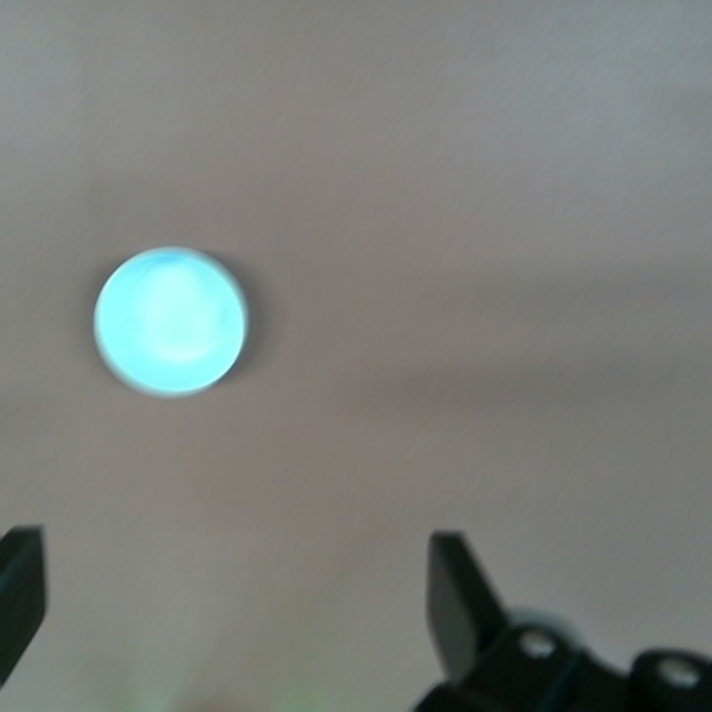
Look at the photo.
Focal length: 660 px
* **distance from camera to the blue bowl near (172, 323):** 22.2 inches
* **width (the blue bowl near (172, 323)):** 4.9 inches
